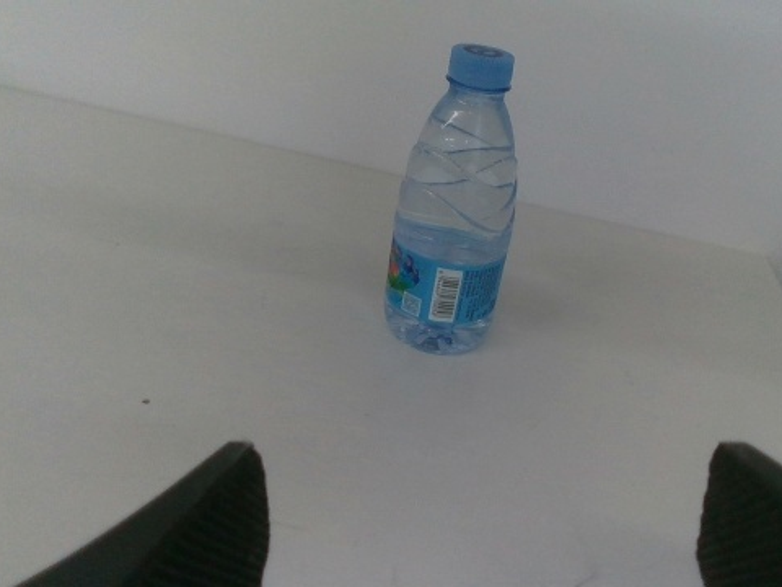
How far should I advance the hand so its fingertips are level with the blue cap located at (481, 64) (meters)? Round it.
0.27 meters
